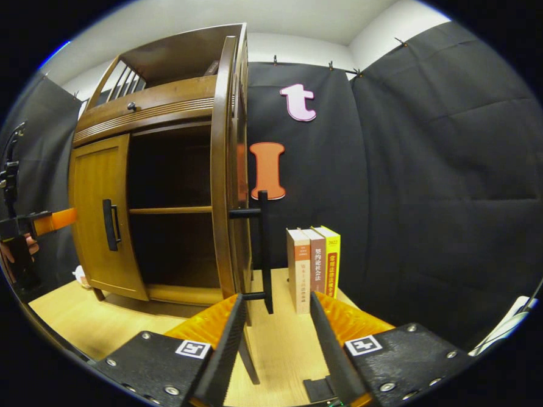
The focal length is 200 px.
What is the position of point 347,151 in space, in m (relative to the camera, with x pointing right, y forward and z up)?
(0.423, 0.992, 0.329)

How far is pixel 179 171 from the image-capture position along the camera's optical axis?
761mm

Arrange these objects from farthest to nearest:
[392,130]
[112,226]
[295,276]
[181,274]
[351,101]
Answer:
[351,101] → [392,130] → [181,274] → [295,276] → [112,226]

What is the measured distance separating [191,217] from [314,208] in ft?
1.999

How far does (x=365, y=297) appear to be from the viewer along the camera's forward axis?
0.936m

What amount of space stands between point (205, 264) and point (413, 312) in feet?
3.311

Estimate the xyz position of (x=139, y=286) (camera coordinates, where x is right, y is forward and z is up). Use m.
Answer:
(-0.377, 0.415, -0.269)

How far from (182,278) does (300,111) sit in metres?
1.083

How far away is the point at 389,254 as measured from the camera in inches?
33.10

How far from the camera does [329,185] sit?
100.1cm

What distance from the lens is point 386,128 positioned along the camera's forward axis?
2.725ft

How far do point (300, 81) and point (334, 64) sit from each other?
0.393m

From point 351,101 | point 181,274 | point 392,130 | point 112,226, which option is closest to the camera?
point 112,226

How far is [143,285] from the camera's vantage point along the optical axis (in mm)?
421

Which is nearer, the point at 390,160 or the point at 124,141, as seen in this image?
the point at 124,141

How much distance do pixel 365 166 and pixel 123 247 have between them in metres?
1.162

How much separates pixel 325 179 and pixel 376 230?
42.3 centimetres

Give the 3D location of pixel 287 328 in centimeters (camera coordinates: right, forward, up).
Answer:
(4.6, 45.6, -41.0)

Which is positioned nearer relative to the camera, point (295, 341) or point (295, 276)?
point (295, 341)

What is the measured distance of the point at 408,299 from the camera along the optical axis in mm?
661

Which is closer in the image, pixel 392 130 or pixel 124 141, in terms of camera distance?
pixel 124 141

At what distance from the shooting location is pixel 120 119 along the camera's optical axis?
38.7cm

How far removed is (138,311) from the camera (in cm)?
45.4
